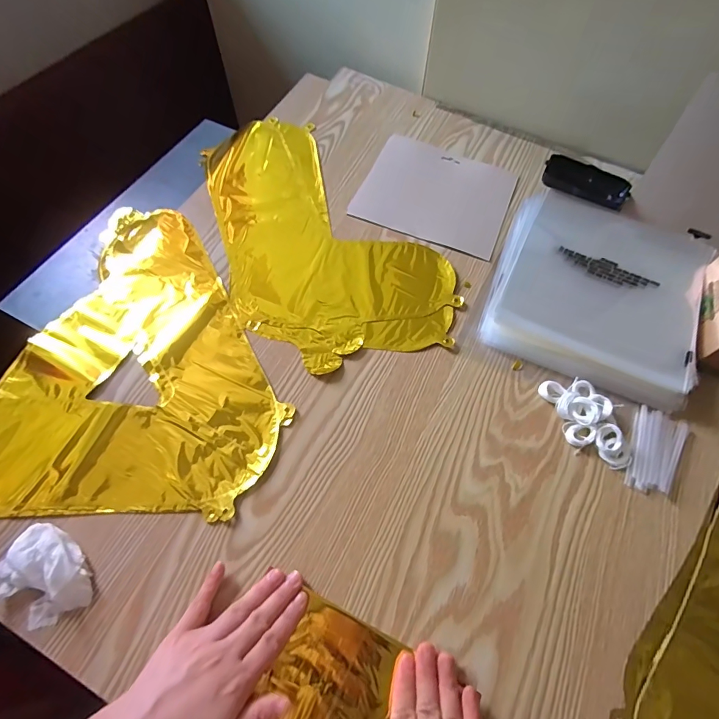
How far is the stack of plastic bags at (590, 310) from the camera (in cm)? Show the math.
Edges: (498, 263), (698, 329)
Real size ≈ 24.1 cm
Size in the image = √((698 − 498)² + (329 − 263)²) = 211 px
Focal length ≈ 410 px
Distance from the camera = focal length × real size ÷ size in the image = 410 × 24.1 ÷ 211 = 46.8 cm
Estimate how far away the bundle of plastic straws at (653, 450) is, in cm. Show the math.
Edges: (663, 413), (639, 490)
Real size ≈ 7.9 cm
Size in the image = √((663 − 639)² + (490 − 413)²) = 81 px
Distance from the camera = focal length × real size ÷ size in the image = 410 × 7.9 ÷ 81 = 40.0 cm
